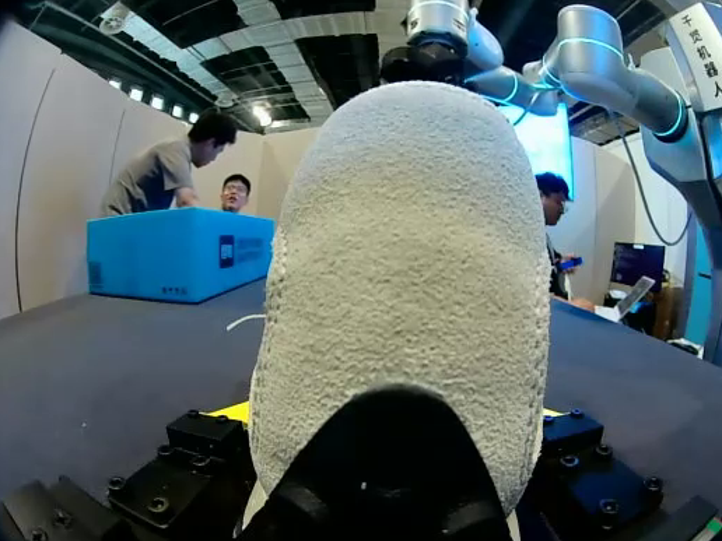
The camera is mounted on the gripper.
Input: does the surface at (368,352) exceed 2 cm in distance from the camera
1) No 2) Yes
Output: 2
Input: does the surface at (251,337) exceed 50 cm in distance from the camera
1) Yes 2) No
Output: 2
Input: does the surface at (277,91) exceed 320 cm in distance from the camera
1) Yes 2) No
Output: 1
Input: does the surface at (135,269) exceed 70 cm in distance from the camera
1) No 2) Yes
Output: 1
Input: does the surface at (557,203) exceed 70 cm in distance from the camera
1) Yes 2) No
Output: 1
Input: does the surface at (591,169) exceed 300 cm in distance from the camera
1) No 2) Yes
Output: 1
